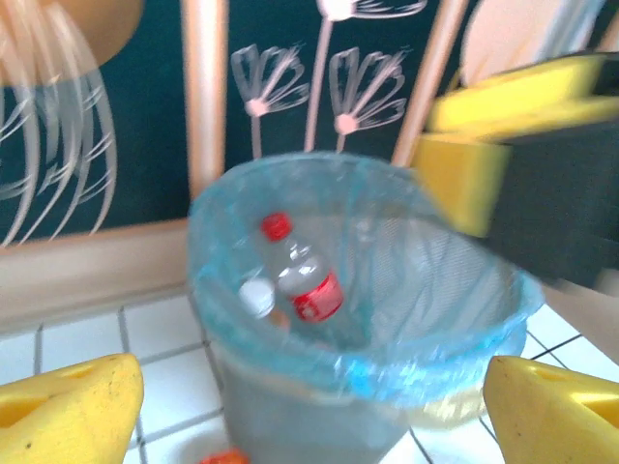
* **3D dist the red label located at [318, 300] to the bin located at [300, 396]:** 171 mm
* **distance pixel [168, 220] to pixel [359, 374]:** 418 mm
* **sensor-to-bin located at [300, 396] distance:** 261 mm
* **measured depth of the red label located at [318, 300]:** 427 mm
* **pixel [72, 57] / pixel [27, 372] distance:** 370 mm
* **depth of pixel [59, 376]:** 77 mm
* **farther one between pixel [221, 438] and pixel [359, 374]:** pixel [221, 438]
